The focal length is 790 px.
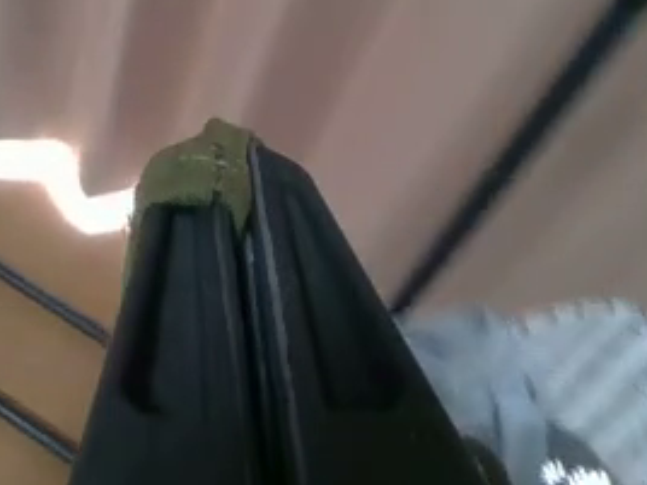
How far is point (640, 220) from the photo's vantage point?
0.945 m

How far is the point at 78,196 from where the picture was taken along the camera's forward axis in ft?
3.429

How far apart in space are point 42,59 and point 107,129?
126 millimetres

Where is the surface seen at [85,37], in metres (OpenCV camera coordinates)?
(-0.294, -0.255, 0.937)

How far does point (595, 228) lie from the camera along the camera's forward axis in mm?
961

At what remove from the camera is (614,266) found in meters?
0.995

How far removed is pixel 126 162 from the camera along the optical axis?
3.416ft

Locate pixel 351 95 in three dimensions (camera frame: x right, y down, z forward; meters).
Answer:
(0.029, -0.166, 0.905)

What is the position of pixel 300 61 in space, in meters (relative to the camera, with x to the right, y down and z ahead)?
(-0.027, -0.201, 0.877)

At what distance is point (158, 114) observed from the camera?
98.6 centimetres

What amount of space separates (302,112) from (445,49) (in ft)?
0.579

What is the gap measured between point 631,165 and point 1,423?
2.400 ft

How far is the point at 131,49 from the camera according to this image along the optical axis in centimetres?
89.6

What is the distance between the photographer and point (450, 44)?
83.9 centimetres

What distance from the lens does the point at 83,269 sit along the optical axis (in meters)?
0.974

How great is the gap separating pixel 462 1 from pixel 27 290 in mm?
589
